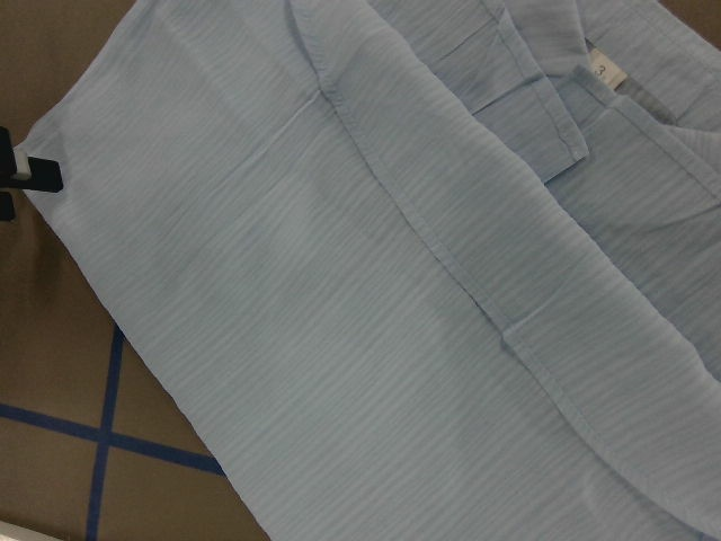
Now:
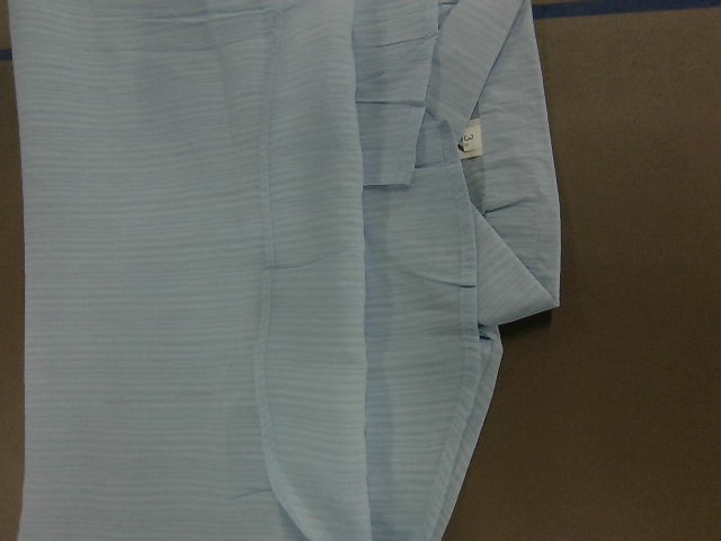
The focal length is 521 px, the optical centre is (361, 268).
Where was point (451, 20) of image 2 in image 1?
out of view
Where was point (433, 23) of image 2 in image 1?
out of view
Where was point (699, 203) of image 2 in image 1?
out of view
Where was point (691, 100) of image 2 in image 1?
out of view
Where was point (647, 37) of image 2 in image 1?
out of view
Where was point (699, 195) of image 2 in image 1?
out of view
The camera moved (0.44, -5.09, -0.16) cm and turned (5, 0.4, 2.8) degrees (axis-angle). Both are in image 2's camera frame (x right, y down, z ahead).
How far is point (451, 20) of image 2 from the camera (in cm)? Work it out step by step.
Match in image 1: out of view, so can't triangulate
Depth ≈ 33.3 cm
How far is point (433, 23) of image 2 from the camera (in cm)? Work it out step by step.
Match in image 1: out of view, so can't triangulate
Depth ≈ 33.5 cm
